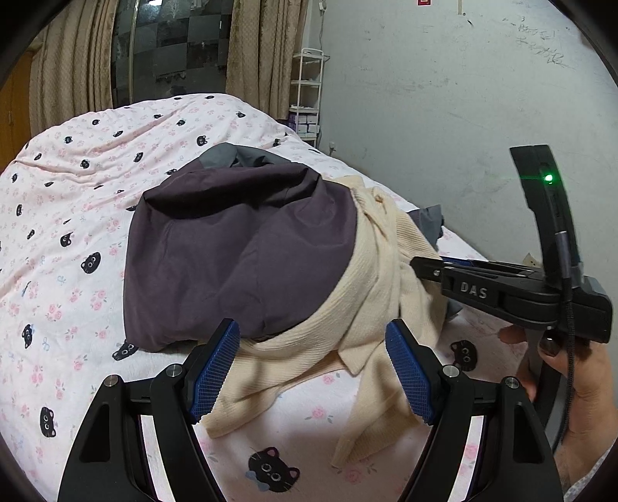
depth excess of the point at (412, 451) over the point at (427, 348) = 2.4 cm.
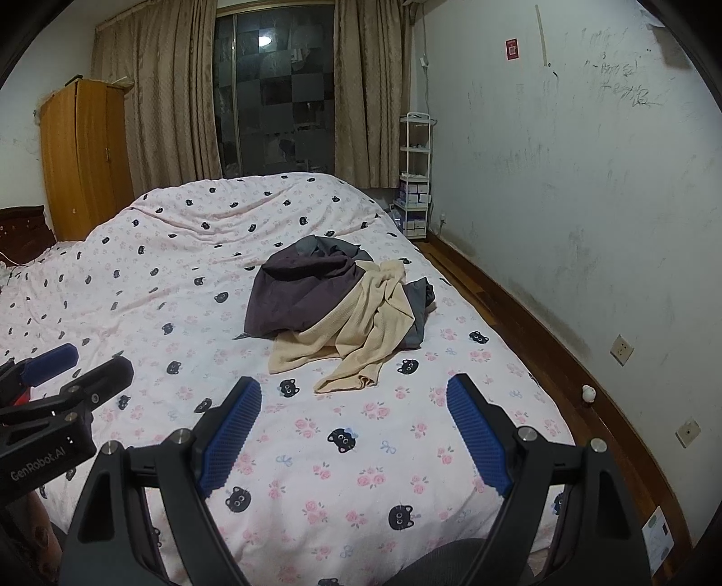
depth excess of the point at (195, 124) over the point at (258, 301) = 104.8 cm.
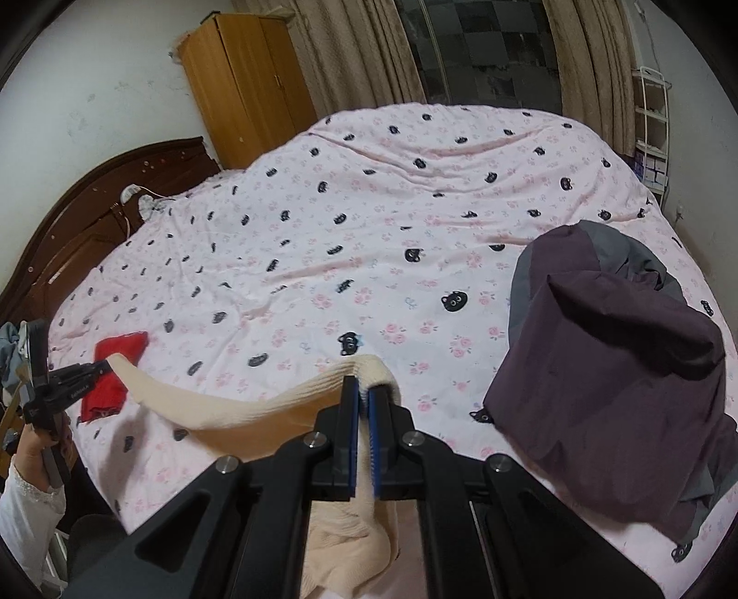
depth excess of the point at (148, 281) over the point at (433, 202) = 19.4 cm.
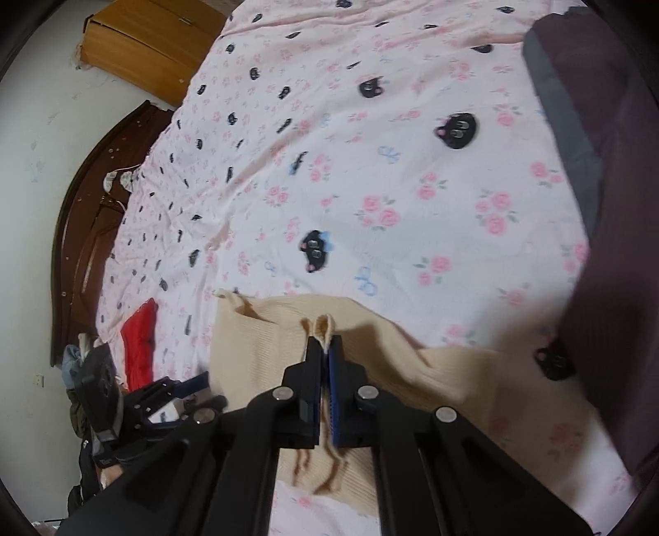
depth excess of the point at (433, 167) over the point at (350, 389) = 6.7 cm.
